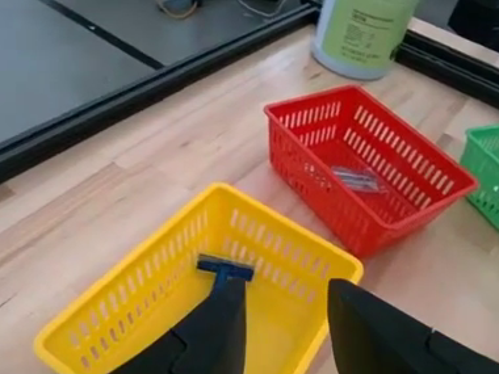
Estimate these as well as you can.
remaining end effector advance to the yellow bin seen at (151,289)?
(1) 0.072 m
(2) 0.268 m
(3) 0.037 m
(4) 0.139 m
4

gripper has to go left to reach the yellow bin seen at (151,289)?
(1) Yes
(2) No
1

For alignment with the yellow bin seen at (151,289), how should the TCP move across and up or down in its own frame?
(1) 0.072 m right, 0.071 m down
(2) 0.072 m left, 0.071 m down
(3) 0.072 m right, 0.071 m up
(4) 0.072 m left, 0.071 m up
2

